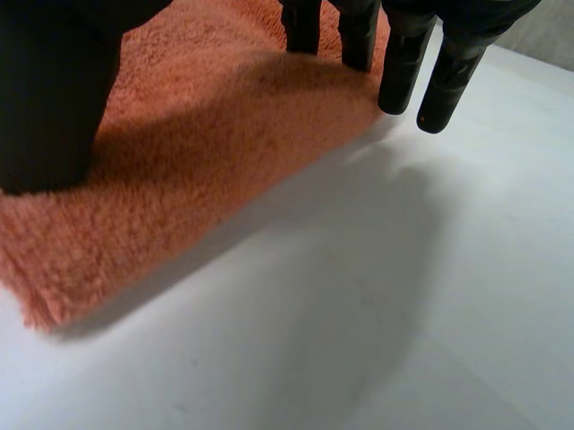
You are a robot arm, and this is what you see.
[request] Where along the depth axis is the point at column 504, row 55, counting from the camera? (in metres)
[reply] 0.468
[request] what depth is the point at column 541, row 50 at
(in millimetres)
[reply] 488
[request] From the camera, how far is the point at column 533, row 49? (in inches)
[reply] 19.4
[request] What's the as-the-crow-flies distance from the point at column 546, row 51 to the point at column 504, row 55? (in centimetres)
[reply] 7.1
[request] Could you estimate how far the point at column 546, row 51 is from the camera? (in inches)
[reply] 19.1
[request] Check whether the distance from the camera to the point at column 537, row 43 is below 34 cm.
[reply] No.
